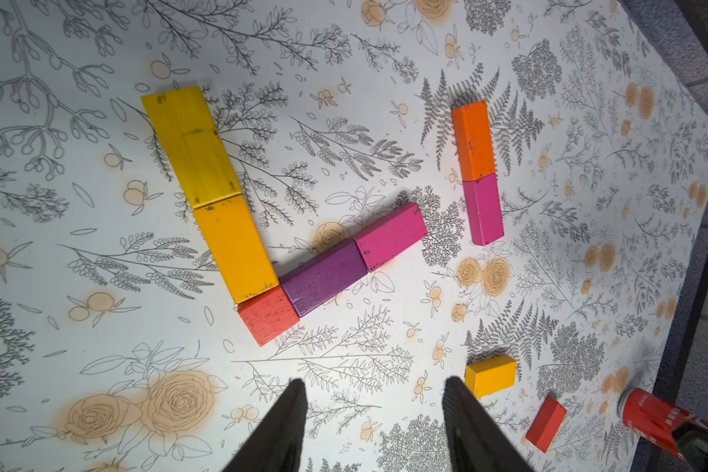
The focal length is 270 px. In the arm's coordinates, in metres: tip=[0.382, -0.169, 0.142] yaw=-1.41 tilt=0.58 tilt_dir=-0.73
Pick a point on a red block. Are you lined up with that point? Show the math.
Red block: pixel (549, 419)
Where the gripper would land: (303, 296)
Gap right in the picture: about 0.309 m
Gap up in the picture: about -0.199 m
Picture right, in the arm's axes = (cos(yaw), sin(yaw)) = (cos(-1.41), sin(-1.41)) = (0.160, -0.987)
Picture up, in the arm's axes = (-sin(yaw), cos(yaw)) = (0.987, 0.160)
Move = gap right * picture right + gap up * picture up = 0.309 * (0.160, -0.987) + (-0.199) * (0.987, 0.160) = (-0.147, -0.337) m
New position = tip + move = (0.382, -0.169) + (-0.147, -0.337) = (0.235, -0.506) m
Length of the move = sqrt((-0.147)^2 + (-0.337)^2) = 0.368 m
Lined up (within 0.02 m)? 0.368 >= 0.02, so no
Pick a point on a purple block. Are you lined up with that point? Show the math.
Purple block: pixel (329, 273)
Where the gripper would land: (303, 296)
Gap right in the picture: about 0.020 m
Gap up in the picture: about 0.014 m
Picture right, in the arm's axes = (cos(yaw), sin(yaw)) = (cos(-1.41), sin(-1.41)) = (0.160, -0.987)
Picture up, in the arm's axes = (-sin(yaw), cos(yaw)) = (0.987, 0.160)
Move = gap right * picture right + gap up * picture up = 0.020 * (0.160, -0.987) + 0.014 * (0.987, 0.160) = (0.017, -0.018) m
New position = tip + move = (0.382, -0.169) + (0.017, -0.018) = (0.399, -0.187) m
Length of the move = sqrt(0.017^2 + (-0.018)^2) = 0.025 m
Lined up (within 0.02 m)? 0.025 >= 0.02, so no
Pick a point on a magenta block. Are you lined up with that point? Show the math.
Magenta block: pixel (480, 191)
Where the gripper would land: (303, 296)
Gap right in the picture: about 0.162 m
Gap up in the picture: about 0.071 m
Picture right, in the arm's axes = (cos(yaw), sin(yaw)) = (cos(-1.41), sin(-1.41)) = (0.160, -0.987)
Picture up, in the arm's axes = (-sin(yaw), cos(yaw)) = (0.987, 0.160)
Move = gap right * picture right + gap up * picture up = 0.162 * (0.160, -0.987) + 0.071 * (0.987, 0.160) = (0.096, -0.149) m
New position = tip + move = (0.382, -0.169) + (0.096, -0.149) = (0.478, -0.318) m
Length of the move = sqrt(0.096^2 + (-0.149)^2) = 0.177 m
Lined up (within 0.02 m)? 0.177 >= 0.02, so no
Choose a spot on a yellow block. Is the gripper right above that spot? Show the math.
Yellow block: pixel (178, 110)
Where the gripper would land: (303, 296)
Gap right in the picture: about -0.064 m
Gap up in the picture: about 0.110 m
Picture right, in the arm's axes = (cos(yaw), sin(yaw)) = (cos(-1.41), sin(-1.41)) = (0.160, -0.987)
Picture up, in the arm's axes = (-sin(yaw), cos(yaw)) = (0.987, 0.160)
Move = gap right * picture right + gap up * picture up = -0.064 * (0.160, -0.987) + 0.110 * (0.987, 0.160) = (0.098, 0.081) m
New position = tip + move = (0.382, -0.169) + (0.098, 0.081) = (0.480, -0.088) m
Length of the move = sqrt(0.098^2 + 0.081^2) = 0.127 m
Lined up (within 0.02 m)? 0.127 >= 0.02, so no
